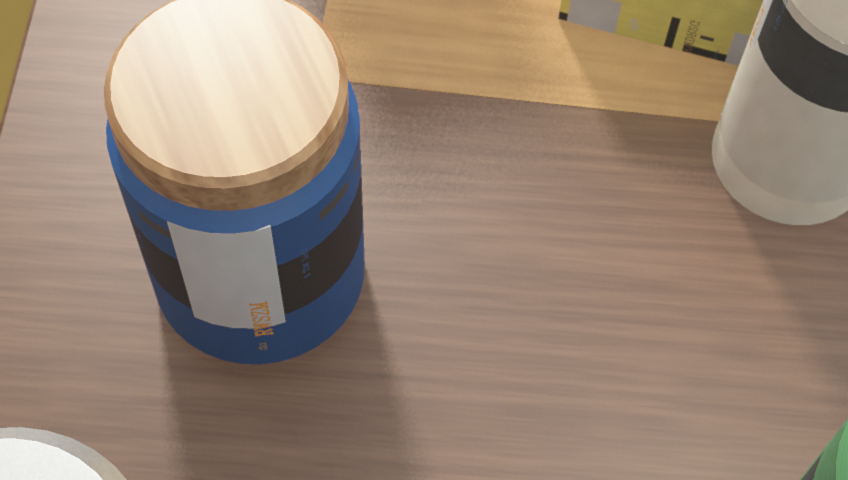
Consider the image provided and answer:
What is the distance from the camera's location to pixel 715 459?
42.1 centimetres

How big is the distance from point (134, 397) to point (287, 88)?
0.418 ft

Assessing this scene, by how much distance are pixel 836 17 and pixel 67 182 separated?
0.250 meters

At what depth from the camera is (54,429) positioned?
1.381 ft

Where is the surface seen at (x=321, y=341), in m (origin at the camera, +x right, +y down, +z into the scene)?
(-0.032, 0.031, 0.429)

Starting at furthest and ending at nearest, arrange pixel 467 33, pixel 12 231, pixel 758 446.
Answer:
1. pixel 467 33
2. pixel 12 231
3. pixel 758 446

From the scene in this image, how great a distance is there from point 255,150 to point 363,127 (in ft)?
0.448

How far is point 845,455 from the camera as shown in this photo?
0.306 m

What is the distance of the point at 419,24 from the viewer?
497 mm

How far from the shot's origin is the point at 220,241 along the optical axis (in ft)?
1.171

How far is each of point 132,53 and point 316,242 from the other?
0.069 m

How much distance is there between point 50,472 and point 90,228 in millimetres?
177

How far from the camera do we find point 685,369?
17.12 inches

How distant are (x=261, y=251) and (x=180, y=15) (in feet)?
0.213

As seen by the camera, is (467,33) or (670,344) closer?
(670,344)

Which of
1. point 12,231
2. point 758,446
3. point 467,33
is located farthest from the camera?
point 467,33

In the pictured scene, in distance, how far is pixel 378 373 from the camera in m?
0.432

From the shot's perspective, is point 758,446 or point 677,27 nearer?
point 758,446

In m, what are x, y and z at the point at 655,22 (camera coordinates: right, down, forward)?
(0.081, -0.076, 0.483)

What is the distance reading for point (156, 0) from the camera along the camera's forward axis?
50.0 cm

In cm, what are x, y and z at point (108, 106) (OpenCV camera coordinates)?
(-7.9, -3.3, 34.8)

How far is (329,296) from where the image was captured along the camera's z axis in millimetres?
408

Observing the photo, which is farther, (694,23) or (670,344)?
(694,23)
